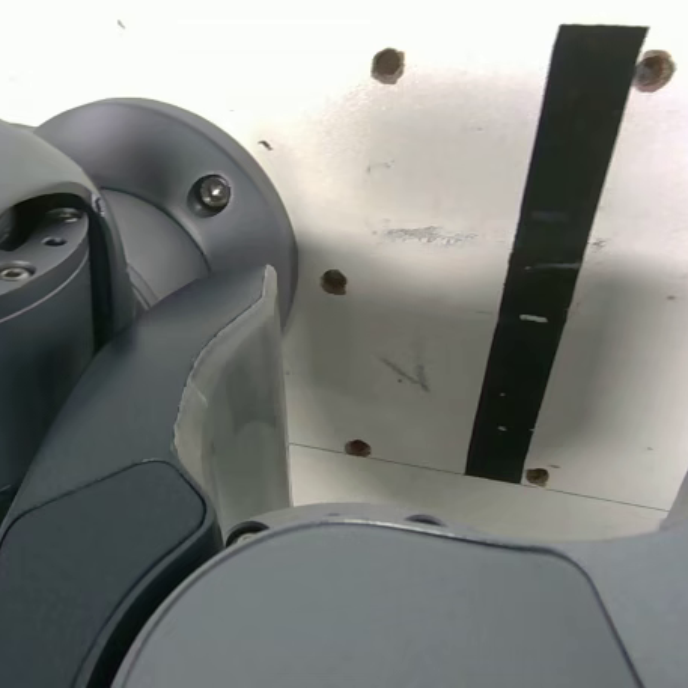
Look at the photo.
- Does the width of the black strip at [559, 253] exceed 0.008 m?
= Yes.
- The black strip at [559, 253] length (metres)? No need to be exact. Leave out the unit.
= 0.15
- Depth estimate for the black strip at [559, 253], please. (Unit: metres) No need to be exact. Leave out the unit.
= 0.17
